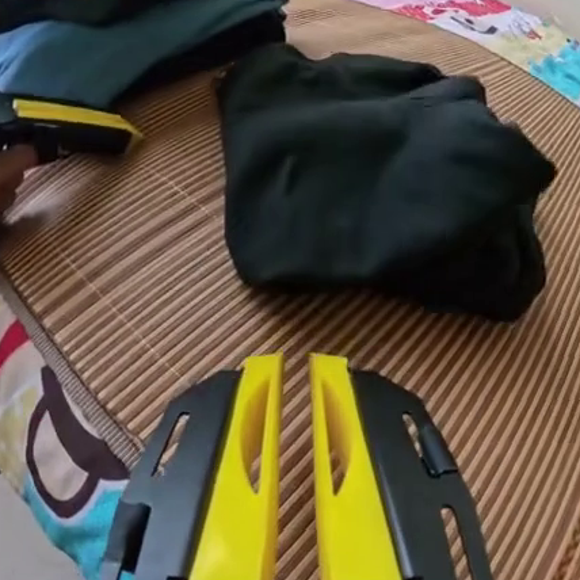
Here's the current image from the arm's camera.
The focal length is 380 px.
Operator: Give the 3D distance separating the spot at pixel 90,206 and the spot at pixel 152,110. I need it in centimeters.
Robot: That's roughly 17.9 cm.
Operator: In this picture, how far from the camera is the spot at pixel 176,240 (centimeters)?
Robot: Approximately 30.7 cm.
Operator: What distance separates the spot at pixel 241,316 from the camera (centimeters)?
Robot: 26.9 cm.
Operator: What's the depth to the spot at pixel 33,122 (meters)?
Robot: Its depth is about 0.274 m.
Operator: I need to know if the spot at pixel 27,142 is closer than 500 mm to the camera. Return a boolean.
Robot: True
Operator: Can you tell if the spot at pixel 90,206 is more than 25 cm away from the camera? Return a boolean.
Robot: True
